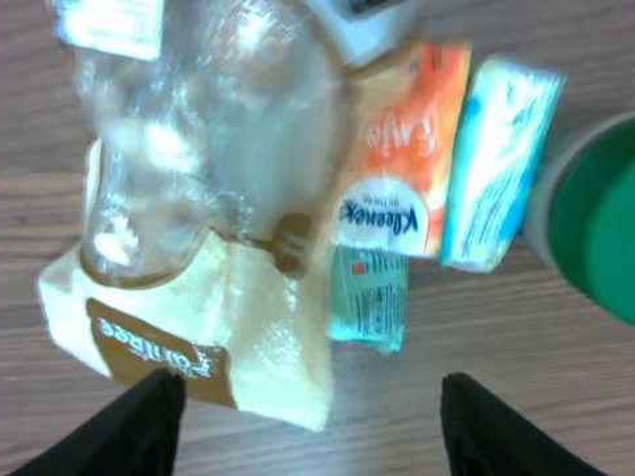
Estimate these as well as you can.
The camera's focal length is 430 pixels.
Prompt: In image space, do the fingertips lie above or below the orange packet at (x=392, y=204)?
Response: In the image, the fingertips are below the orange packet at (x=392, y=204).

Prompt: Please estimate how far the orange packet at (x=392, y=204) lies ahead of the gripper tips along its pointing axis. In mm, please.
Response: Close to 75 millimetres.

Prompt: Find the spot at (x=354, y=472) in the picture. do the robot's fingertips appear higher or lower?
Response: The robot's fingertips are higher in the picture.

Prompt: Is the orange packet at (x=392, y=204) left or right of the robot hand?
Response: Right!

